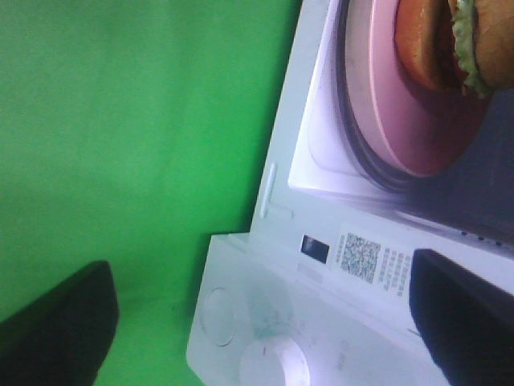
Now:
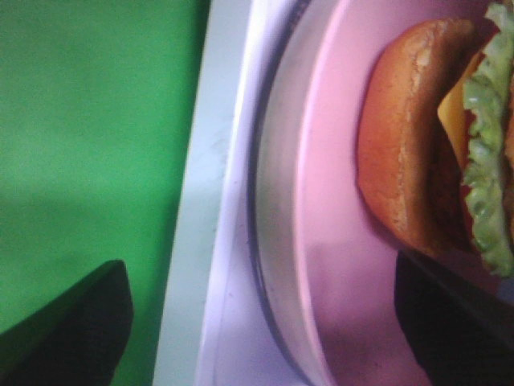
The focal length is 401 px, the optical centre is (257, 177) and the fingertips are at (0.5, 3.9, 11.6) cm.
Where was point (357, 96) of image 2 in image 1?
out of view
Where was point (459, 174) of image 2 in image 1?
[451, 17]
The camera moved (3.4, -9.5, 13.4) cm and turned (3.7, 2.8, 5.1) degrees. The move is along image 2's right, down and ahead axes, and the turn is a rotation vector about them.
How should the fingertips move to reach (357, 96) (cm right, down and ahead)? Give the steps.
Same point in image 1: out of view, so can't triangulate
Estimated depth ≈ 17.7 cm
Right of the camera = (x - centre x) · depth / focal length = (357 - 257) · 17.7 / 401 = 4.4 cm
Down from the camera = (y - centre y) · depth / focal length = (96 - 177) · 17.7 / 401 = -3.6 cm
Offset = (right, down, depth) - fingertips = (4.4, -3.6, 17.7) - (0.5, 3.9, 11.6) = (3.9, -7.5, 6.1) cm
Between the fingers? no
